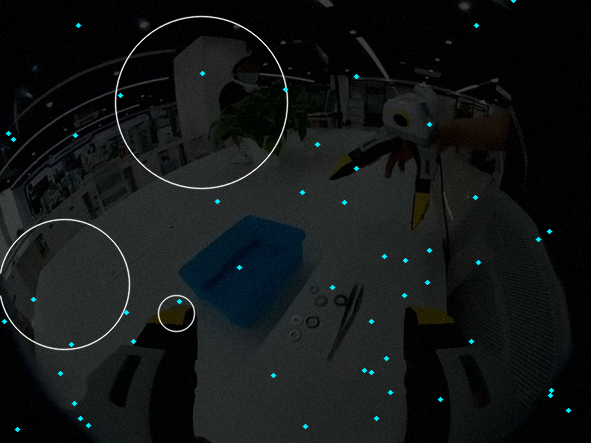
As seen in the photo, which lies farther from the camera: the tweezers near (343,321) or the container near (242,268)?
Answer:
container
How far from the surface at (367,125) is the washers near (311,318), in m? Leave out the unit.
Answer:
6.248
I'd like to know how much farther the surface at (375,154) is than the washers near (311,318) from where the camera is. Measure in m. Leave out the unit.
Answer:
0.056
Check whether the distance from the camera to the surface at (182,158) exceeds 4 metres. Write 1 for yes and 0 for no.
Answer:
0
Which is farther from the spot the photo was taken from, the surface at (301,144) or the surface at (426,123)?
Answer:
surface at (301,144)
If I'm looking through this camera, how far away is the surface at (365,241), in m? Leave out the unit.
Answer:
0.348
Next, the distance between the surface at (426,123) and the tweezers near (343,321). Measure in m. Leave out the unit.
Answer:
0.283
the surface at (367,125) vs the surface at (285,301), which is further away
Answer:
surface at (367,125)
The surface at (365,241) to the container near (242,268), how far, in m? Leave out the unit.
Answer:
0.223
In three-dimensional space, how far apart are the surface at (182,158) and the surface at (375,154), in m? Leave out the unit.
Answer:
3.571
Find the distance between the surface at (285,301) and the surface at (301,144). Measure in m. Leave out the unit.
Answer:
0.989
